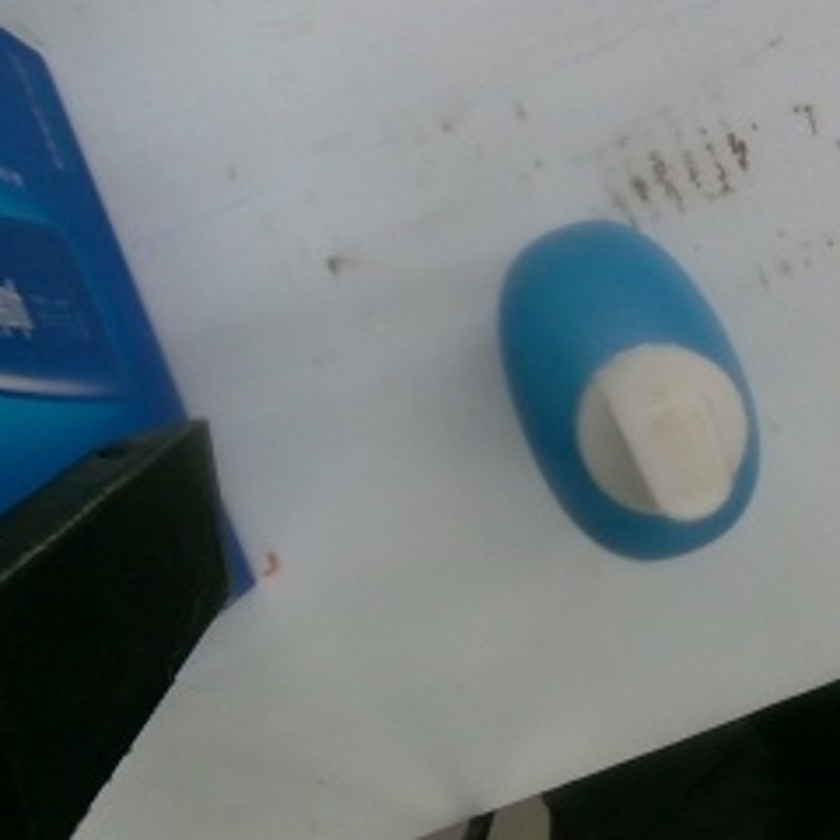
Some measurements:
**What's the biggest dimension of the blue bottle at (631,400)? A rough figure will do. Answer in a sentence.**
It measures roughly 8 cm.

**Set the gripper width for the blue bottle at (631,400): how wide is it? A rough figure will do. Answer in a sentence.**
I'd say 5 cm.

